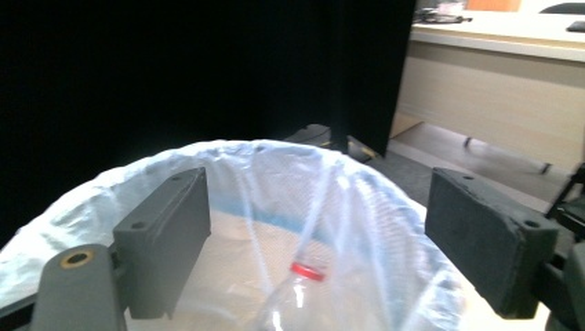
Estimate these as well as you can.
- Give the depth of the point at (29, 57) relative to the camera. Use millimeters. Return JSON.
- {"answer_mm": 896}
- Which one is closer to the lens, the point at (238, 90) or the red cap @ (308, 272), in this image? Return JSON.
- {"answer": "red cap @ (308, 272)"}
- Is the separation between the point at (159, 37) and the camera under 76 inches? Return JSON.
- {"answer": true}
